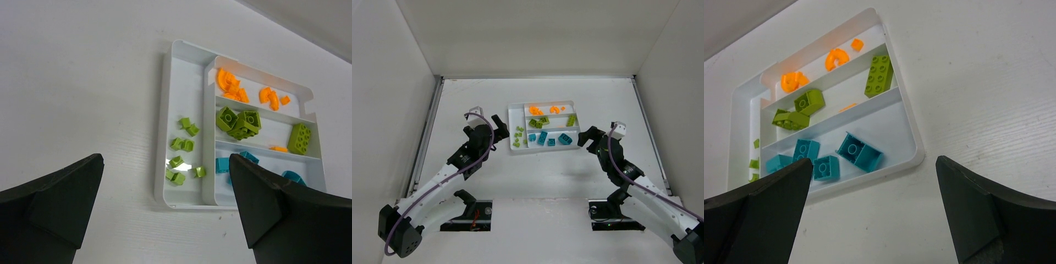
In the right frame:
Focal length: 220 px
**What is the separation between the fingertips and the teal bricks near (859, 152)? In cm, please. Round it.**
14

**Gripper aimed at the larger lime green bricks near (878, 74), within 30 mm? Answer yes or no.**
No

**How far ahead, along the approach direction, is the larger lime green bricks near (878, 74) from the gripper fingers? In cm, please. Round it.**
19

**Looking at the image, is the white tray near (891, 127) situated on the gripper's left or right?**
right

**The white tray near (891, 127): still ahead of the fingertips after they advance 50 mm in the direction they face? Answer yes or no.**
Yes

